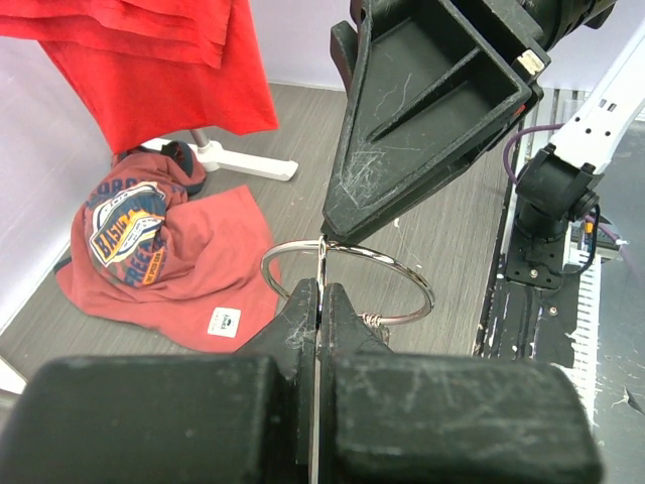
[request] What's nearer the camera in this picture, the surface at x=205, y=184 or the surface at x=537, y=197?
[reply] The surface at x=537, y=197 is closer.
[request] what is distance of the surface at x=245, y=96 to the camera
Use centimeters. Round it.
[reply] Depth: 59 cm.
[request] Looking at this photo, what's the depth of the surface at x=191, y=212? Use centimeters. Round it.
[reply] Approximately 64 cm.
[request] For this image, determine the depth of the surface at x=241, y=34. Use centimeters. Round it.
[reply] Around 52 cm.
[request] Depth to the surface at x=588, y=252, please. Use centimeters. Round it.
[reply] Approximately 54 cm.
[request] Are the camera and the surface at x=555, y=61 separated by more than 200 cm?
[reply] No.
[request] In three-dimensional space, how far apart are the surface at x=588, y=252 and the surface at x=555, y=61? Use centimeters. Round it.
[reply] They're about 36 cm apart.
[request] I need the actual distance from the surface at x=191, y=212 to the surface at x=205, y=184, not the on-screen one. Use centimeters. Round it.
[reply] Roughly 11 cm in a straight line.
